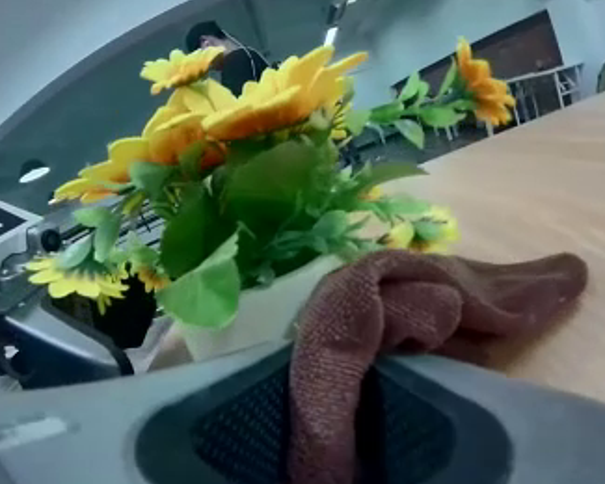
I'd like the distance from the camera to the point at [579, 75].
Around 1689mm.
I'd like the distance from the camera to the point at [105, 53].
Around 1592mm.
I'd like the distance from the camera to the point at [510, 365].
Around 117mm.
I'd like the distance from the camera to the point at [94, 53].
Around 1527mm.
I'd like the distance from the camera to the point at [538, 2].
Around 1713mm.
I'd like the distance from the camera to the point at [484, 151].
Around 418mm.
